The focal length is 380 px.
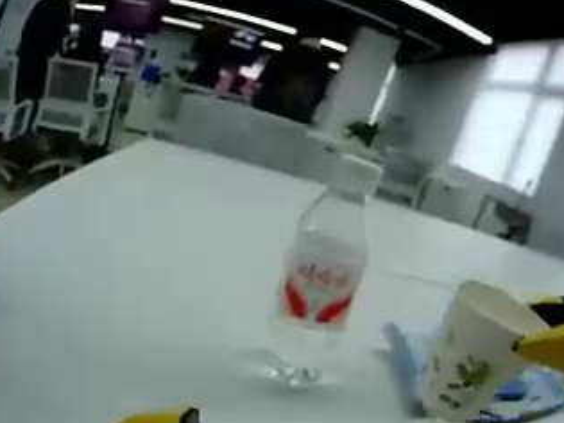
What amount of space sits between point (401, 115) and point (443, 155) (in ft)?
5.679

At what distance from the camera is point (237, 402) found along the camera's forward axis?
24.6 centimetres

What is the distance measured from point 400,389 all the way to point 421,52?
629.8 centimetres

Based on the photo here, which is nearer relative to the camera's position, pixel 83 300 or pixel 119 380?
pixel 119 380

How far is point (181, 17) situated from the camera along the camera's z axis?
5.151 metres

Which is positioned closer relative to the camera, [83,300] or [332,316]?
[332,316]

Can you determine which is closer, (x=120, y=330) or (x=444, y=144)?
(x=120, y=330)

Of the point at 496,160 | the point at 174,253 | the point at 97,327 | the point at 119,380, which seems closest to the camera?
the point at 119,380

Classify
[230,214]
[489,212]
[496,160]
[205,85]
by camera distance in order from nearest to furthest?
1. [230,214]
2. [205,85]
3. [489,212]
4. [496,160]

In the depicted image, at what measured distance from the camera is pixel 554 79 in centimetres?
289.0

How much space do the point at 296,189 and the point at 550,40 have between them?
12.600 feet

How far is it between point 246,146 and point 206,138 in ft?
0.429

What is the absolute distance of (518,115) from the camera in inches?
130.97

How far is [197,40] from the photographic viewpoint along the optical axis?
3180 millimetres

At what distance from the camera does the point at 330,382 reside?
29.0cm

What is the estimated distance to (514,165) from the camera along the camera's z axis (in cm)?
322.8

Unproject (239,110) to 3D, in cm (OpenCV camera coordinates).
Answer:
(-15.0, -32.4, 120.3)

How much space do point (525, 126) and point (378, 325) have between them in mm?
3735

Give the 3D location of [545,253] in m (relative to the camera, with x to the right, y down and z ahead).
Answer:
(1.036, 0.154, 1.244)

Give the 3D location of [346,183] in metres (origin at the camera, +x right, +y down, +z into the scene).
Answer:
(0.042, -0.018, 0.247)

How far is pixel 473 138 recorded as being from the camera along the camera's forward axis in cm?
400.9

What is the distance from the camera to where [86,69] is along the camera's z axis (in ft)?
7.850

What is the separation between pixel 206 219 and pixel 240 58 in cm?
306.7
